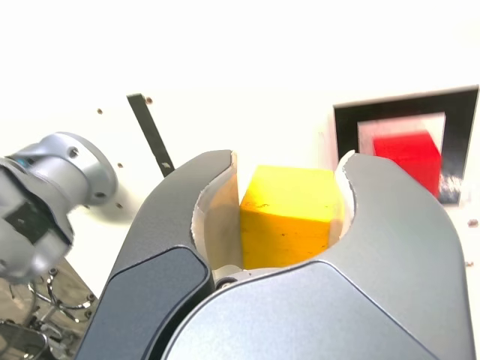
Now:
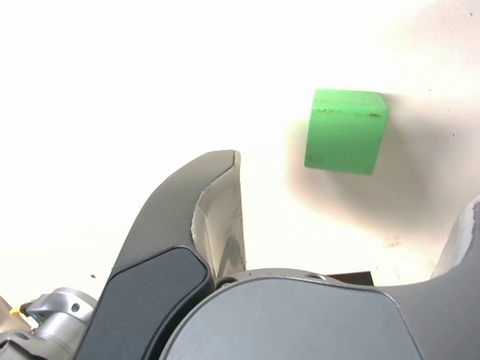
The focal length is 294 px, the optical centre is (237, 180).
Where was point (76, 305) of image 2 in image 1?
[74, 151]
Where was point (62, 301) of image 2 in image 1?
[58, 143]
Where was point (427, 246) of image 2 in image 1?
out of view
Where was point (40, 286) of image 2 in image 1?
[28, 132]
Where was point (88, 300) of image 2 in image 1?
[90, 148]
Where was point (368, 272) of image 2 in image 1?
[475, 88]
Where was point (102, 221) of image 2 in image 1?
[125, 13]
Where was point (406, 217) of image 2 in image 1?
out of view
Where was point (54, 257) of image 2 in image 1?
[50, 83]
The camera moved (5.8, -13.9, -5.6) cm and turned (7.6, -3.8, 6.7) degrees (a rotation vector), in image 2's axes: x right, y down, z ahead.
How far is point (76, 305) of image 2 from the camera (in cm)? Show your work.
In image 1: (74, 151)
Lens distortion: small
With the camera's turn undone = (74, 151) rotated by (-7.6, 3.8, -6.7) degrees = (99, 208)
Shift in y = 208 − 305 = -97 px
Pixels from centre = 208 − 180 = 28 px
Depth = (focal length × move down − pixels from centre × move ahead) / shift = (294 × (-13.9) − 28 × (-5.6)) / (-97) = (-4086.6 − (-156.8)) / (-97) = -3929.8 / (-97) = 40.5 cm
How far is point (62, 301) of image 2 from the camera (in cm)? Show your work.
In image 1: (58, 143)
Lens distortion: small
With the camera's turn undone = (58, 143) rotated by (-7.6, 3.8, -6.7) degrees = (84, 202)
Shift in y = 202 − 301 = -99 px
Pixels from centre = 202 − 180 = 22 px
Depth = (focal length × move down − pixels from centre × move ahead) / shift = (294 × (-13.9) − 22 × (-5.6)) / (-99) = (-4086.6 − (-123.2)) / (-99) = -3963.4 / (-99) = 40.0 cm
